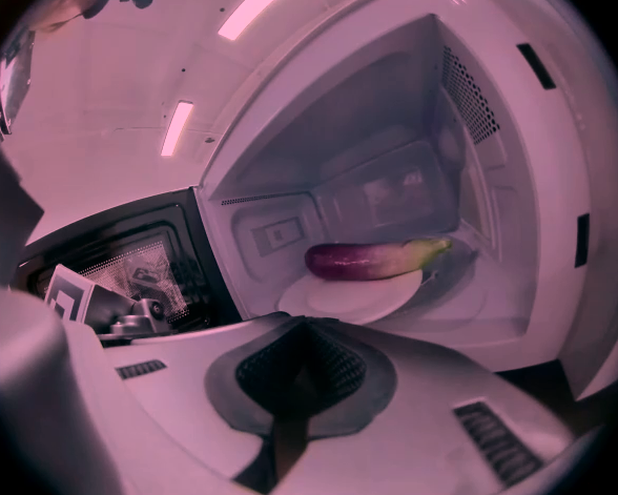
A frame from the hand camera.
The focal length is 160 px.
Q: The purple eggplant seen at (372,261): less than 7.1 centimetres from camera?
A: No
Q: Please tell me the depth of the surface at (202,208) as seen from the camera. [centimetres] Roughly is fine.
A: 20
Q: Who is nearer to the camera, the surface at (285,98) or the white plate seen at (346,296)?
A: surface at (285,98)
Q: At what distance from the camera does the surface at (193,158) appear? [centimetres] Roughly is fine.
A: 295
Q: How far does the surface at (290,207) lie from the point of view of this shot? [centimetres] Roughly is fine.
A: 34
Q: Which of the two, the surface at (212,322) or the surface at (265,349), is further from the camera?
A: surface at (212,322)
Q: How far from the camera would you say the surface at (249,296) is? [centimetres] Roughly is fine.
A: 22
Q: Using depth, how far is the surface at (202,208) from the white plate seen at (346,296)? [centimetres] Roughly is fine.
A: 22
